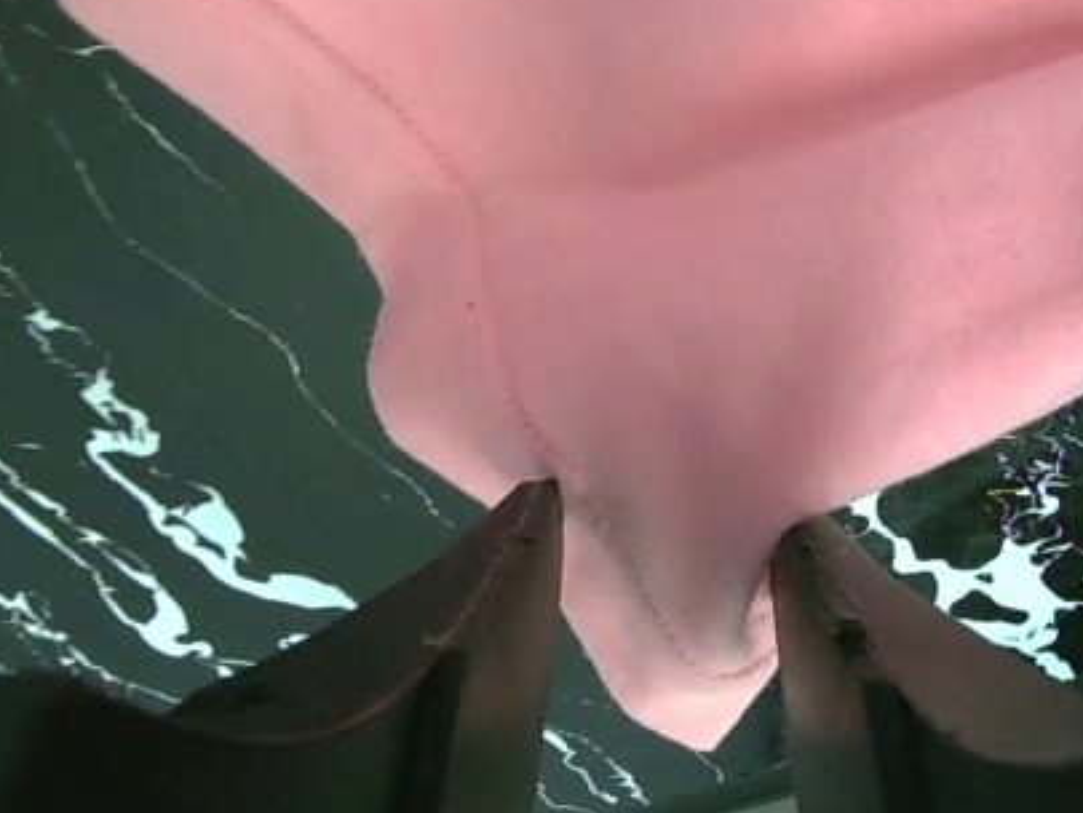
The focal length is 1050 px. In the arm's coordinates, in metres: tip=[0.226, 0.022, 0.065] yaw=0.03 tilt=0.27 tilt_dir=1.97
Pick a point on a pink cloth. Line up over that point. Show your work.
Pink cloth: at (790, 100)
Going straight down, the gripper lands at: (664, 511)
Offset right in the image ~ 0.013 m
Offset up in the image ~ 0.050 m
Image right, in the arm's axes = (cos(yaw), sin(yaw)) = (cos(0.03), sin(0.03)) = (1.000, 0.030)
Image up, in the arm's axes = (-sin(yaw), cos(yaw)) = (-0.030, 1.000)
Move = offset right * image right + offset up * image up = 0.013 * (1.000, 0.030) + 0.050 * (-0.030, 1.000) = (0.011, 0.050) m
Goal = tip + move = (0.226, 0.022) + (0.011, 0.050) = (0.237, 0.072) m
Distance to move = sqrt(0.011**2 + 0.050**2) = 0.051 m
Lined up to begin with (within 0.02 m)? 0.051 >= 0.02, so no
